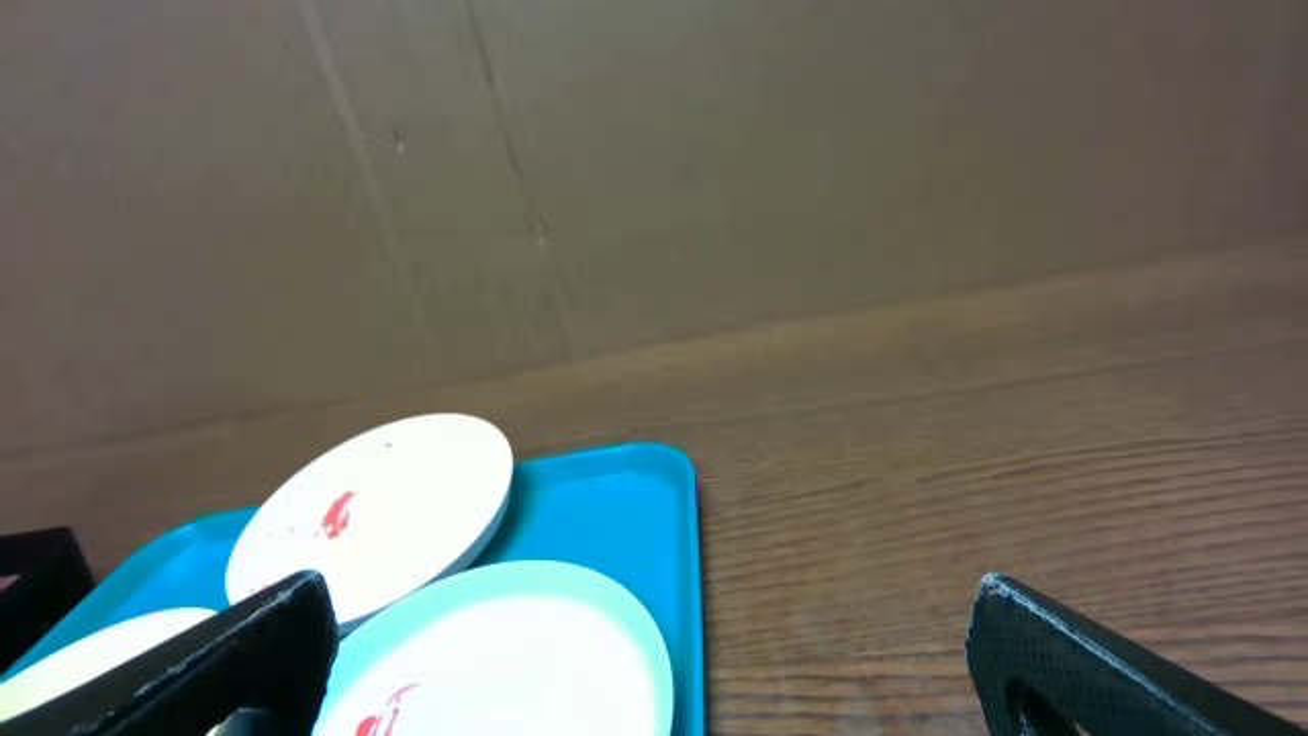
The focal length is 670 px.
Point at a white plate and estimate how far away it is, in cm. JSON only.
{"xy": [383, 518], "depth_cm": 45.0}
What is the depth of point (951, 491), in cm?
36.2
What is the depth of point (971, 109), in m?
0.52
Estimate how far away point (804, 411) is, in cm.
46.7
